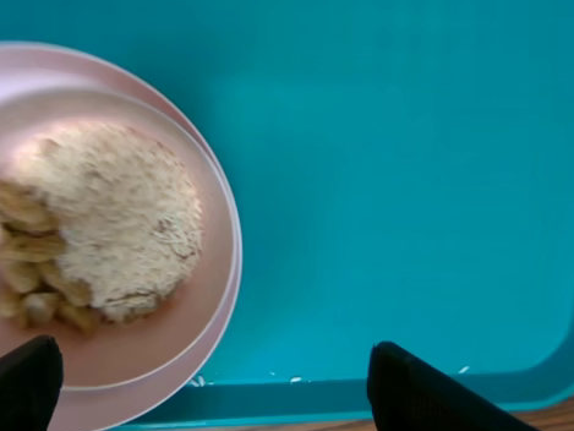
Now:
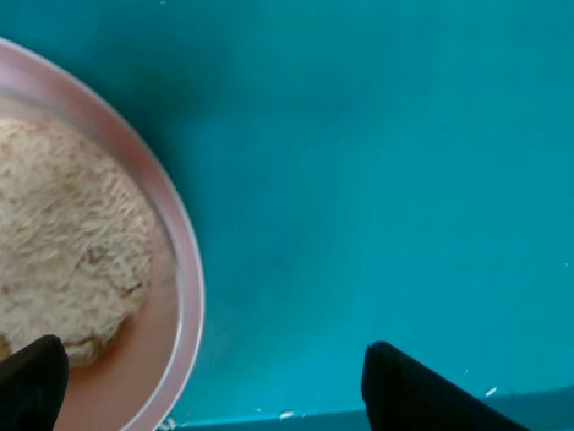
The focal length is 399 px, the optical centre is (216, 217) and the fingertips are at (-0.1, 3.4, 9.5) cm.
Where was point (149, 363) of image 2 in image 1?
[196, 316]
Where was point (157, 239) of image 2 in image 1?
[209, 218]
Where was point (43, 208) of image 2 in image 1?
[130, 188]
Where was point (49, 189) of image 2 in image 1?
[135, 174]
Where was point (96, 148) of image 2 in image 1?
[170, 147]
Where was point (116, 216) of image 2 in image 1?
[181, 198]
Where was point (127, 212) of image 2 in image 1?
[189, 196]
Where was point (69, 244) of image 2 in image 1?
[146, 216]
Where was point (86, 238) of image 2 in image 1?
[159, 212]
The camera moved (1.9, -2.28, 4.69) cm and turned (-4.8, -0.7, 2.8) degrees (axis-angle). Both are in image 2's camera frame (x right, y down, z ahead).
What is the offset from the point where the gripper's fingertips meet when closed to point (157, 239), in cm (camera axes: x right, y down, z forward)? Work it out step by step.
In image 1: (209, 218)
Lens distortion: small
Without the rotation = (209, 218) rotated by (4.8, 0.7, -2.8) degrees = (213, 185)
Parallax in x = 213 - 157 = 56 px
Pixels from centre = 213 - 216 = -3 px
Depth = (focal length * move right - pixels from centre * move ahead) / parallax = (399 * 1.9 - (-3) * 4.69) / 56 = (758.1 - (-14.07)) / 56 = 772.17 / 56 = 13.8 cm
Right of the camera = (x - centre x) * depth / focal length = (157 - 216) * 13.8 / 399 = -2.0 cm
Down from the camera = (y - centre y) * depth / focal length = (239 - 217) * 13.8 / 399 = 0.8 cm
Offset = (right, down, depth) - fingertips = (-2.0, 0.8, 13.8) - (-0.1, 3.4, 9.5) = (-1.9, -2.6, 4.3) cm
Would the fingertips close on that exact spot? no
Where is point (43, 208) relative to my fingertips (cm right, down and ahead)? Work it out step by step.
In image 1: (130, 188)
Lens distortion: small
Without the rotation = (130, 188) rotated by (4.8, 0.7, -2.8) degrees = (132, 158)
Parallax in x = 132 - 43 = 89 px
Pixels from centre = 132 - 216 = -84 px
Depth = (focal length * move right - pixels from centre * move ahead) / parallax = (399 * 1.9 - (-84) * 4.69) / 89 = (758.1 - (-393.96)) / 89 = 1152.06 / 89 = 12.9 cm
Right of the camera = (x - centre x) * depth / focal length = (43 - 216) * 12.9 / 399 = -5.6 cm
Down from the camera = (y - centre y) * depth / focal length = (208 - 217) * 12.9 / 399 = -0.3 cm
Offset = (right, down, depth) - fingertips = (-5.6, -0.3, 12.9) - (-0.1, 3.4, 9.5) = (-5.5, -3.7, 3.4) cm
Would the fingertips close on that exact spot? no
